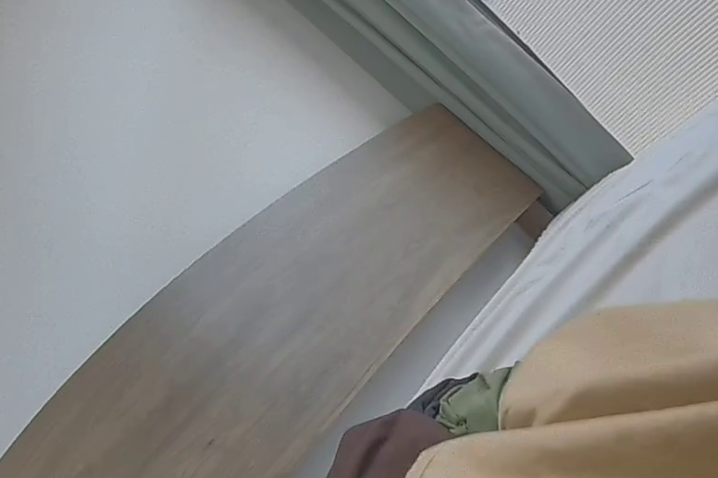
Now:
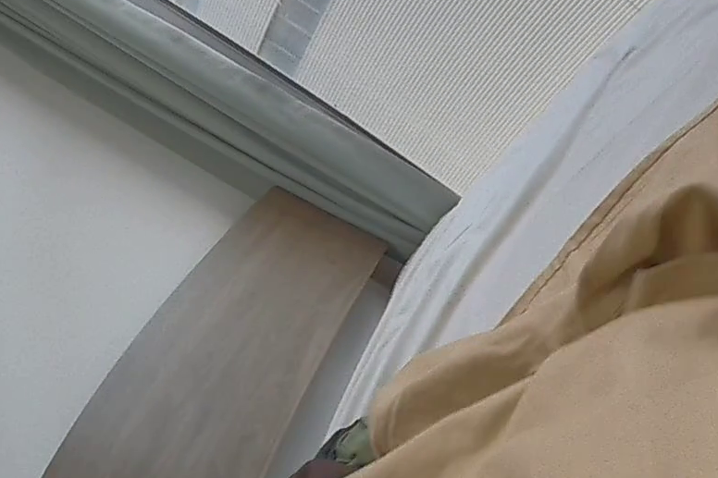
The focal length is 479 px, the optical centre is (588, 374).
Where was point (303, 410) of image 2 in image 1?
[407, 344]
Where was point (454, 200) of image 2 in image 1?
[626, 159]
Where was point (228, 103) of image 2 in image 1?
[405, 3]
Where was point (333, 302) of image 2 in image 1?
[471, 236]
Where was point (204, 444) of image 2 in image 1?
[293, 351]
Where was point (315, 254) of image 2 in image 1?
[463, 182]
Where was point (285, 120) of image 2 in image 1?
[463, 33]
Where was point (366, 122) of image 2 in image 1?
[549, 56]
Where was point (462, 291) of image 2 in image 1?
[649, 245]
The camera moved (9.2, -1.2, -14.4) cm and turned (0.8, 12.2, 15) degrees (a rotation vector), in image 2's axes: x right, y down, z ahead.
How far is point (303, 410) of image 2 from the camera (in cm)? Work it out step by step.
Same point in image 1: (407, 344)
Lens distortion: too large to triangulate
Depth by eye ≈ 101.0 cm
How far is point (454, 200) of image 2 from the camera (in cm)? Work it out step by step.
Same point in image 1: (626, 159)
Lens distortion: too large to triangulate
Depth by eye ≈ 128.3 cm
